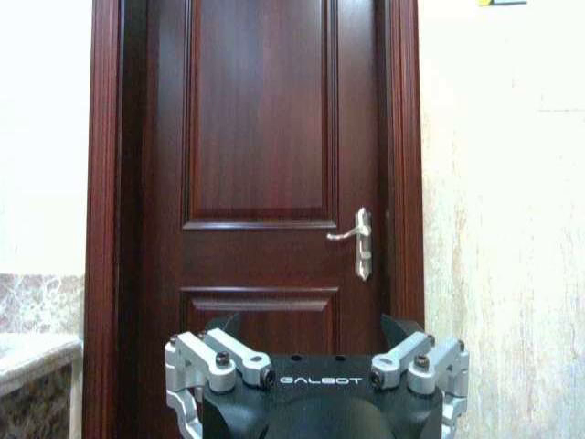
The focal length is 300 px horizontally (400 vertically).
point column 295, row 297/point column 402, row 274 farther from lens	point column 295, row 297
point column 402, row 274 to point column 559, row 50 straight line (mm)	557
point column 559, row 50 distance to camera (mm)	712
